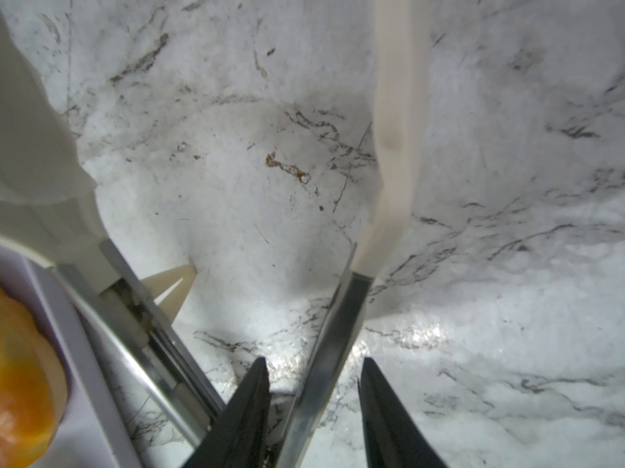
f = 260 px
The distance between the camera and the spot at pixel (432, 394) comes out to 4.6 in.
The distance separating the spot at pixel (138, 206) and the spot at pixel (203, 83) is roughly 2.3 in.
Measured from the camera, the spot at pixel (138, 206) is 4.6 in away.
The estimated depth of the spot at pixel (150, 144) from the camera is 4.3 in.
The segment joining the spot at pixel (432, 394) and the spot at pixel (150, 144) has a length of 6.2 in.
From the viewpoint of this photo, the spot at pixel (509, 35) is 3.2 in away.
The estimated depth of the spot at pixel (491, 211) from the camera is 3.8 in.
The camera depth at the spot at pixel (203, 83) is 3.9 in.
